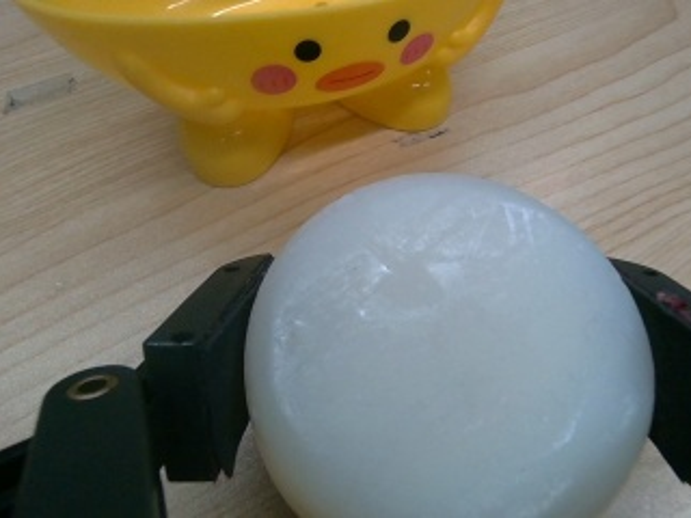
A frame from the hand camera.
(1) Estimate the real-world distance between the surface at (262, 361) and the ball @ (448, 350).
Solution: 2.8 centimeters
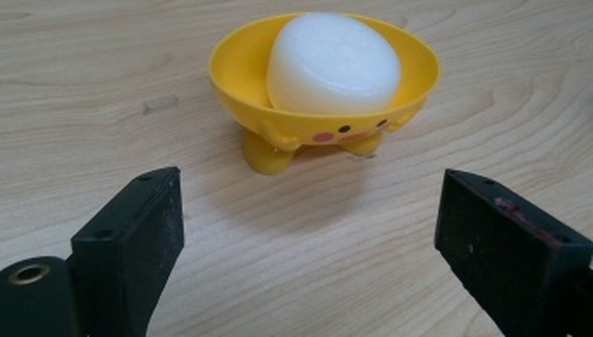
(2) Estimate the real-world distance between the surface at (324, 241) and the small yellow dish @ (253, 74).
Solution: 9.6 centimeters
